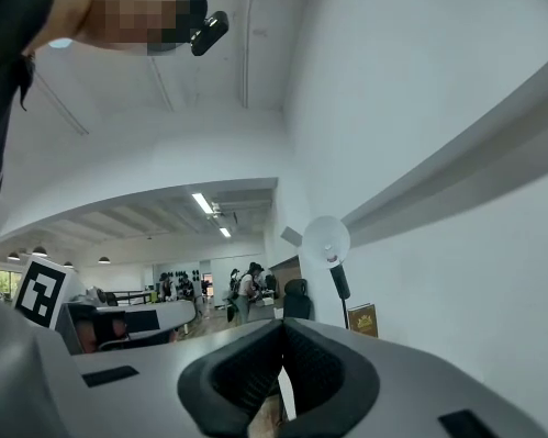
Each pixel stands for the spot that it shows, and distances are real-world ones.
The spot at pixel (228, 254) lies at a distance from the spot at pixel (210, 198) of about 240 centimeters.
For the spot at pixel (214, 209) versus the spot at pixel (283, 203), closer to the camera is the spot at pixel (283, 203).
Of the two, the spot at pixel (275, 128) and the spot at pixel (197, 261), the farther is the spot at pixel (197, 261).
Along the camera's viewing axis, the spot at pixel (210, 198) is 353 centimeters out.
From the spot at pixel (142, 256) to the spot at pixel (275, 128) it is 632 centimeters.
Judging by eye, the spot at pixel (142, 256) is 515 centimeters from the camera.
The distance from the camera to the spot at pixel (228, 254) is 531 centimeters.
